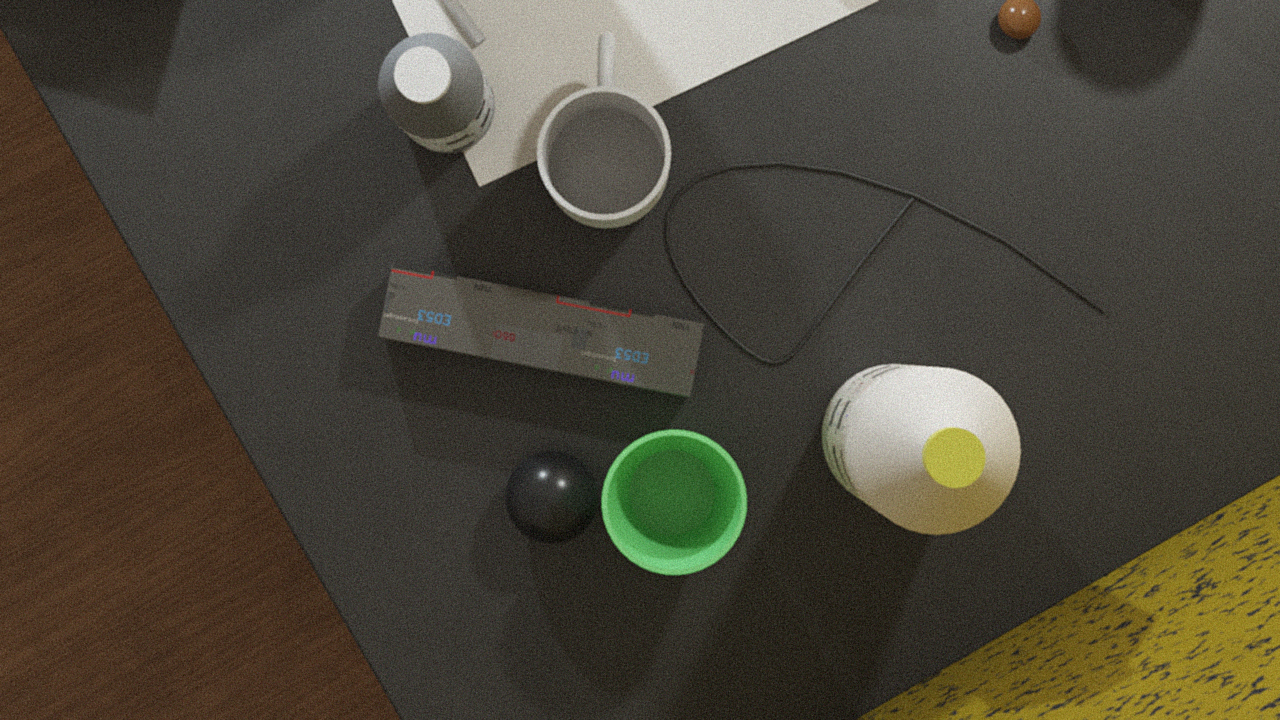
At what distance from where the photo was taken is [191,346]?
5.141 ft

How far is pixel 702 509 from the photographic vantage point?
5.130 ft

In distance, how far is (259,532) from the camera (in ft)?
7.276

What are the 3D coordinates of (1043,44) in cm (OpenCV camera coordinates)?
(24.9, -19.5, 156.6)

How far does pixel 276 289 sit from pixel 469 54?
0.225 meters

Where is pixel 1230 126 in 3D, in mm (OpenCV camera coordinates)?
(365, -144, 1566)

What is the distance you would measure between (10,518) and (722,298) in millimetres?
904

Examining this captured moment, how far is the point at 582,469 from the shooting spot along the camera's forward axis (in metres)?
1.527

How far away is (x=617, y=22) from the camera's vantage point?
156.4 cm

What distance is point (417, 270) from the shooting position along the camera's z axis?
1524 millimetres

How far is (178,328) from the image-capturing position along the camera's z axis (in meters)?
1.567

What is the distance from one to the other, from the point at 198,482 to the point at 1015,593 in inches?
35.35

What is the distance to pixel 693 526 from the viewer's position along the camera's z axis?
1.564 meters

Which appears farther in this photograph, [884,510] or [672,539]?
[672,539]

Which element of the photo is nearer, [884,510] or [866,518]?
[884,510]

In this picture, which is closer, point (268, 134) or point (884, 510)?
point (884, 510)

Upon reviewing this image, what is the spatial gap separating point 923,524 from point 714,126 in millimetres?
349
